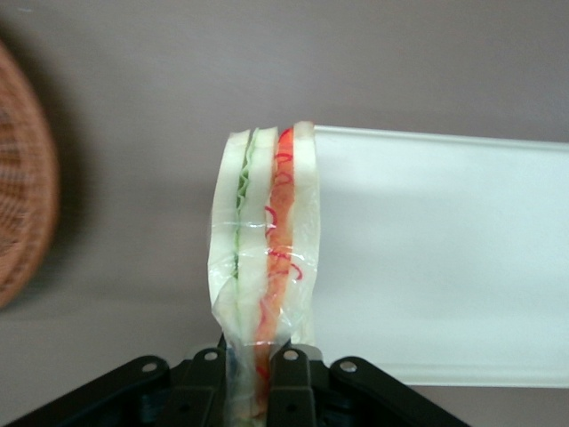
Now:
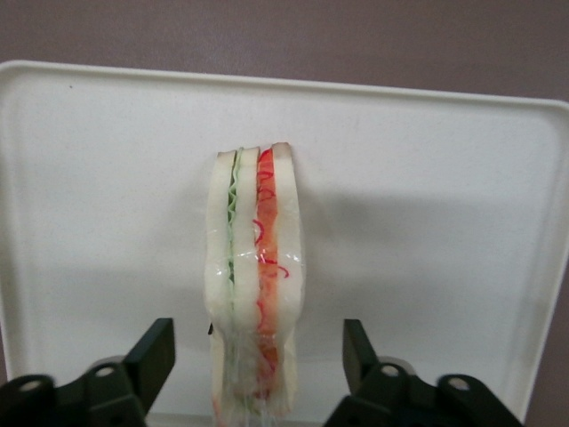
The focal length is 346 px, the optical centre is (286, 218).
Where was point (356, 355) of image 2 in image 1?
on the gripper
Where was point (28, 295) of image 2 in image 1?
hidden
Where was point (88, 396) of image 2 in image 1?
on the gripper
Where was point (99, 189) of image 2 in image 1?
[335, 205]
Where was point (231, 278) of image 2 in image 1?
moved
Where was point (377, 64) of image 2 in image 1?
[527, 121]
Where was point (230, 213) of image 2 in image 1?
moved
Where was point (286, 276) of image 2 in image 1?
moved
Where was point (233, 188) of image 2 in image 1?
moved
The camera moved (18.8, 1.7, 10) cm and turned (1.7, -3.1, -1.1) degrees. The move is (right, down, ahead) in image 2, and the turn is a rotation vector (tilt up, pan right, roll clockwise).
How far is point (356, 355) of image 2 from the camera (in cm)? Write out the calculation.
In image 1: it moves with the camera, so can't triangulate
Depth ≈ 12.2 cm
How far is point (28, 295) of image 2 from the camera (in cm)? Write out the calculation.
In image 1: hidden, so can't triangulate
Depth ≈ 24.4 cm
